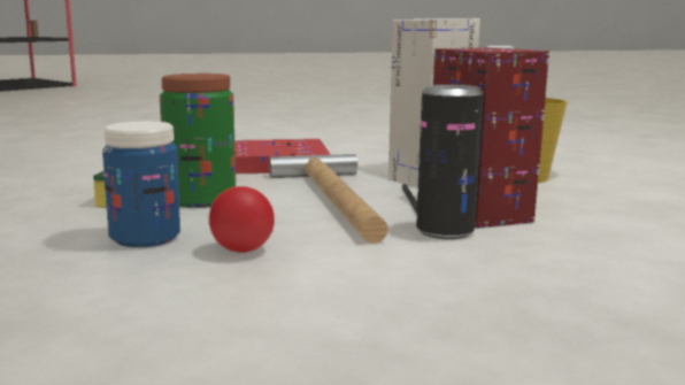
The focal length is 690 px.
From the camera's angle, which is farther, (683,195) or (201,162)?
(683,195)

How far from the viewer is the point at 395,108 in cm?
83.5

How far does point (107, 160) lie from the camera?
0.574 metres

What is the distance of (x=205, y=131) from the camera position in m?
0.699

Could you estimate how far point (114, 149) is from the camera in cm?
57.1

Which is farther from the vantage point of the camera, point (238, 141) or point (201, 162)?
point (238, 141)

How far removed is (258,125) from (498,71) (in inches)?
28.75

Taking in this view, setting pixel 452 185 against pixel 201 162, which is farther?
pixel 201 162

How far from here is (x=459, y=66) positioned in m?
0.673

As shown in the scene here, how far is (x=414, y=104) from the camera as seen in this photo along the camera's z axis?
806 mm

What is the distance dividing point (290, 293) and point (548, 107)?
455 millimetres

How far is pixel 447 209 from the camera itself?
62.0 centimetres

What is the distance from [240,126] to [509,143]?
722 mm

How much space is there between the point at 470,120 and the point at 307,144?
0.398 metres

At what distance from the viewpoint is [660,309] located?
0.489 meters

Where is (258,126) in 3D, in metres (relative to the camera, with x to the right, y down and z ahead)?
(-0.159, -0.123, 1.285)

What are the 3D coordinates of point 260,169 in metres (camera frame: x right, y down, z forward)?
(-0.107, -0.030, 0.887)
